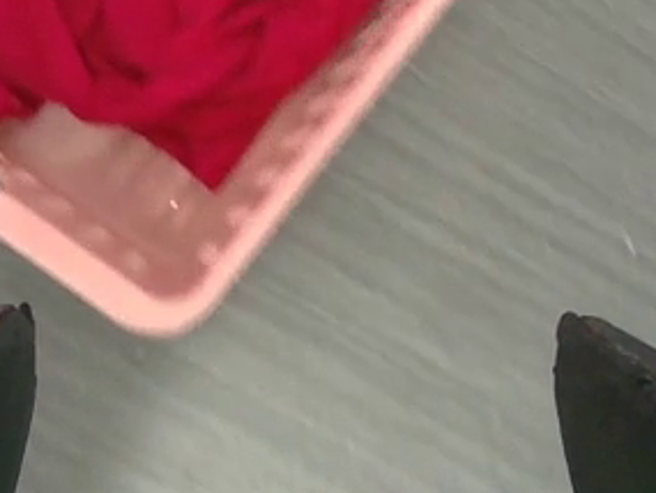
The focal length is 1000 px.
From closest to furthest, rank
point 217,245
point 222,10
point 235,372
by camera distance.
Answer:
point 217,245
point 222,10
point 235,372

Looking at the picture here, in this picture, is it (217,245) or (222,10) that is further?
(222,10)

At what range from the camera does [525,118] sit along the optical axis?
373mm

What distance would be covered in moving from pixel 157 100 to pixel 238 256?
8.0 centimetres

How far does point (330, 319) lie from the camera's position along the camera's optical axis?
363 millimetres

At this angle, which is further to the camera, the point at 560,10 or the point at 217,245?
the point at 560,10

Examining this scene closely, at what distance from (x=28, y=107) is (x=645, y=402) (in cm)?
26.8

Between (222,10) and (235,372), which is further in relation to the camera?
(235,372)

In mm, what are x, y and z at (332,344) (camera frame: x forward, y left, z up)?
(363, -1, -35)

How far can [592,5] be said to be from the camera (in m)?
0.376

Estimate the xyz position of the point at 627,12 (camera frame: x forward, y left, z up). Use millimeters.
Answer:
(378, -114, 89)

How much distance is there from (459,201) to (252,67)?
0.306 ft

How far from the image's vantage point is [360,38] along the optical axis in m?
0.338

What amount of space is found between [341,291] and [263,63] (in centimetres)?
8.8

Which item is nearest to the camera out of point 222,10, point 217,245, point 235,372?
point 217,245

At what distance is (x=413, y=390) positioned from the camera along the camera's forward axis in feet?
1.207

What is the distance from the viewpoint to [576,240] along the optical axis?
37.6 cm

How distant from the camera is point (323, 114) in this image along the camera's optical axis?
0.285 meters

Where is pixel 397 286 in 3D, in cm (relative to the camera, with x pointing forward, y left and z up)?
(36.6, -2.5, -1.4)

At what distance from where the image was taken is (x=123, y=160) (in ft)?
1.143

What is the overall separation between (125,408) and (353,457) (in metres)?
0.084

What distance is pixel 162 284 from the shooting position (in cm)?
28.6

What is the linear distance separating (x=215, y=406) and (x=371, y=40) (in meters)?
0.143
